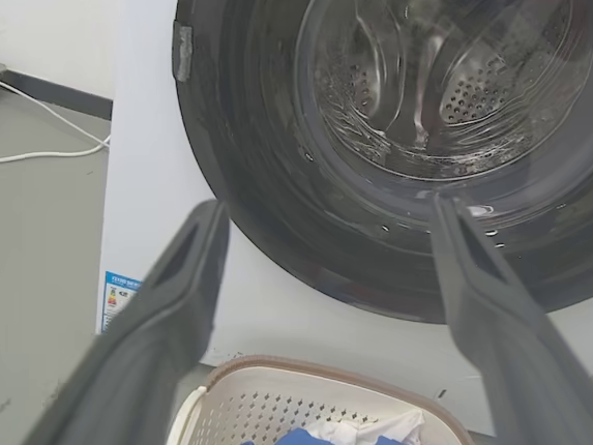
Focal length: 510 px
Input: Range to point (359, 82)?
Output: approx. 480 mm
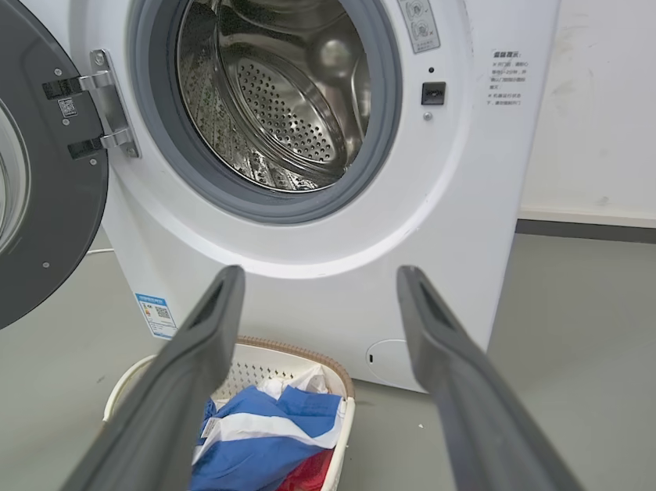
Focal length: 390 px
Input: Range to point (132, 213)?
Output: approx. 582 mm
